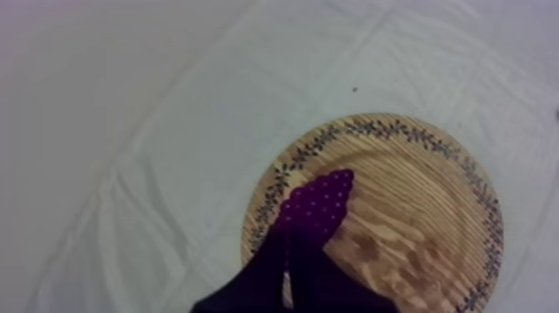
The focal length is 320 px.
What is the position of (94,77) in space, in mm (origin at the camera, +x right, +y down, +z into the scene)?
(-277, -123, 414)

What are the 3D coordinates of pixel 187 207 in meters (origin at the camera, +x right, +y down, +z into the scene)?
(-0.135, 0.071, 0.460)

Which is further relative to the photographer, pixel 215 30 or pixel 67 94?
pixel 215 30

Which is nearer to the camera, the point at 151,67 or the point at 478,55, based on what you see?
the point at 478,55

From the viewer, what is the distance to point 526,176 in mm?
329

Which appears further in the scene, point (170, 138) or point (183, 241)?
point (170, 138)

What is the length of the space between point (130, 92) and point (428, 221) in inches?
18.50

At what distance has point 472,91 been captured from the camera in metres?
0.388

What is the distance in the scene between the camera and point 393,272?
349 mm

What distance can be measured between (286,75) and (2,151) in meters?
0.461

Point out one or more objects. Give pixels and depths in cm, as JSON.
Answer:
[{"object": "grey-white cloth", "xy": [150, 141], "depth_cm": 51.1}, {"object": "grapes", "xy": [320, 204], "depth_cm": 38.7}, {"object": "wooden board", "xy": [415, 217], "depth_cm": 36.3}]

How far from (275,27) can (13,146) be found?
47.5 centimetres

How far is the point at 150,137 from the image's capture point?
20.14 inches

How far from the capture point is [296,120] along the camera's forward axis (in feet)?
1.501

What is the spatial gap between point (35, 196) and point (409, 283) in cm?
55.6

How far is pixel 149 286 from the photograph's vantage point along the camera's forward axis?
0.436 meters

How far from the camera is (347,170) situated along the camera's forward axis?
1.316 feet

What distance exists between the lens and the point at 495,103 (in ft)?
1.221
